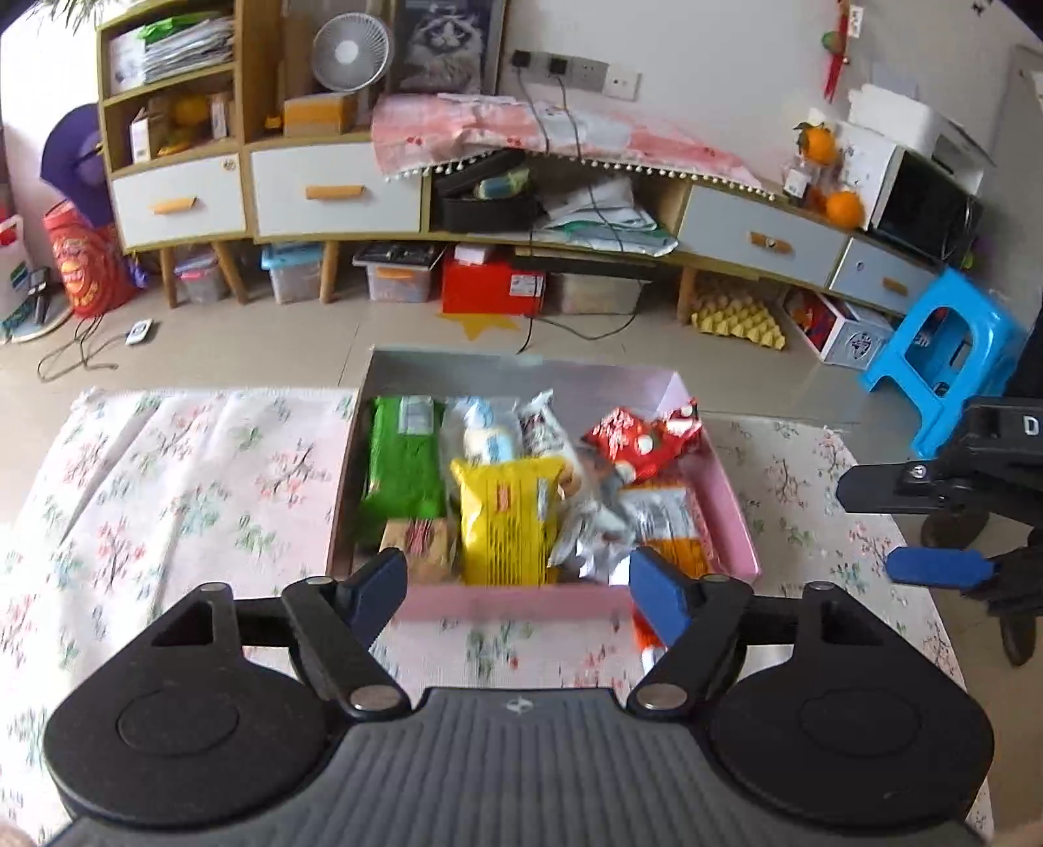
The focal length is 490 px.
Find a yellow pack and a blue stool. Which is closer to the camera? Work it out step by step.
Yellow pack: pixel (508, 504), depth: about 24.7 cm
Blue stool: pixel (932, 372), depth: about 106.9 cm
Compare the depths: 24.7 < 106.9
Closer to the camera: yellow pack
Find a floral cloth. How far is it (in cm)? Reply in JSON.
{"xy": [157, 495], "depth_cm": 26.8}
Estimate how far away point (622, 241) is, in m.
0.88
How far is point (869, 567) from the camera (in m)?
0.31
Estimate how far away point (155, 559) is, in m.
0.24
